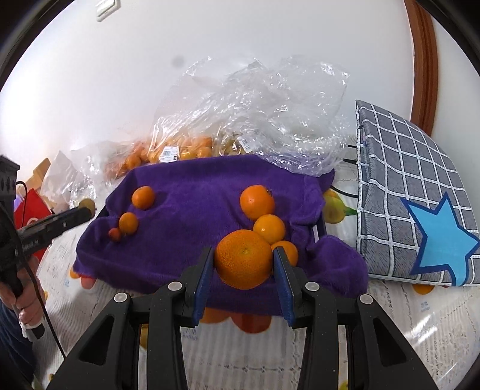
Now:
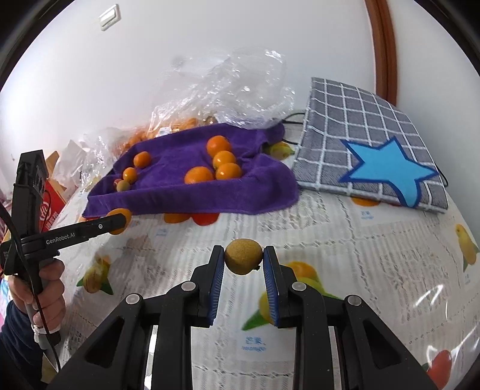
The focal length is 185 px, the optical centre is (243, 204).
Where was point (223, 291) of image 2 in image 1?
out of view
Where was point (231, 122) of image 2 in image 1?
[265, 156]
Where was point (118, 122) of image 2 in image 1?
[114, 132]
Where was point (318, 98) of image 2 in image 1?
[373, 135]
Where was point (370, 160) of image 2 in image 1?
[431, 233]
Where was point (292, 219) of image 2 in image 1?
hidden
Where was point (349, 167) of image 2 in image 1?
[417, 248]
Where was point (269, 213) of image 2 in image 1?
hidden
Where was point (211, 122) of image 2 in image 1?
[233, 148]
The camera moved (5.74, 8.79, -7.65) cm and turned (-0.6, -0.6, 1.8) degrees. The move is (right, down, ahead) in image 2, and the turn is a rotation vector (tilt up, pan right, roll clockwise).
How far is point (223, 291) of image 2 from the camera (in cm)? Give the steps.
Same point in image 1: out of view, so can't triangulate
Depth ~ 15.0 cm
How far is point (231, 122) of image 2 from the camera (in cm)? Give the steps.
Same point in image 1: (265, 156)
Lens distortion: too large to triangulate
Depth ~ 33.8 cm
